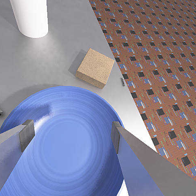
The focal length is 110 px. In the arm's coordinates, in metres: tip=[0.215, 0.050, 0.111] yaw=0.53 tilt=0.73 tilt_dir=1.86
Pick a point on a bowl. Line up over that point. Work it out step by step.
Bowl: pixel (65, 145)
Spot straight below the gripper: (66, 136)
Error right in the picture ≈ 0.000 m
Error up in the picture ≈ -0.014 m
Picture right, in the arm's axes = (cos(yaw), sin(yaw)) = (cos(0.53), sin(0.53)) = (0.863, 0.506)
Picture up, in the arm's axes = (-sin(yaw), cos(yaw)) = (-0.506, 0.863)
Move = error right * picture right + error up * picture up = 0.000 * (0.863, 0.506) + (-0.014) * (-0.506, 0.863) = (0.007, -0.012) m
Target = tip + move = (0.215, 0.050) + (0.007, -0.012) = (0.222, 0.038) m
Length of the move = sqrt(0.007^2 + (-0.012)^2) = 0.014 m
Already lined up (within 0.02 m)? 0.014 < 0.02, so yes
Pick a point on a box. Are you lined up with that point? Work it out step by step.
Box: pixel (95, 68)
Spot straight below the gripper: (66, 136)
Error right in the picture ≈ 0.047 m
Error up in the picture ≈ 0.139 m
Picture right, in the arm's axes = (cos(yaw), sin(yaw)) = (cos(0.53), sin(0.53)) = (0.863, 0.506)
Picture up, in the arm's axes = (-sin(yaw), cos(yaw)) = (-0.506, 0.863)
Move = error right * picture right + error up * picture up = 0.047 * (0.863, 0.506) + 0.139 * (-0.506, 0.863) = (-0.030, 0.144) m
Target = tip + move = (0.215, 0.050) + (-0.030, 0.144) = (0.185, 0.194) m
Length of the move = sqrt((-0.030)^2 + 0.144^2) = 0.147 m
Lined up (within 0.02 m)? 0.147 >= 0.02, so no
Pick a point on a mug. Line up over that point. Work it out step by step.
Mug: pixel (31, 17)
Spot straight below the gripper: (66, 136)
Error right in the picture ≈ -0.093 m
Error up in the picture ≈ 0.218 m
Picture right, in the arm's axes = (cos(yaw), sin(yaw)) = (cos(0.53), sin(0.53)) = (0.863, 0.506)
Picture up, in the arm's axes = (-sin(yaw), cos(yaw)) = (-0.506, 0.863)
Move = error right * picture right + error up * picture up = -0.093 * (0.863, 0.506) + 0.218 * (-0.506, 0.863) = (-0.191, 0.141) m
Target = tip + move = (0.215, 0.050) + (-0.191, 0.141) = (0.024, 0.191) m
Length of the move = sqrt((-0.191)^2 + 0.141^2) = 0.237 m
Already lined up (within 0.02 m)? 0.237 >= 0.02, so no
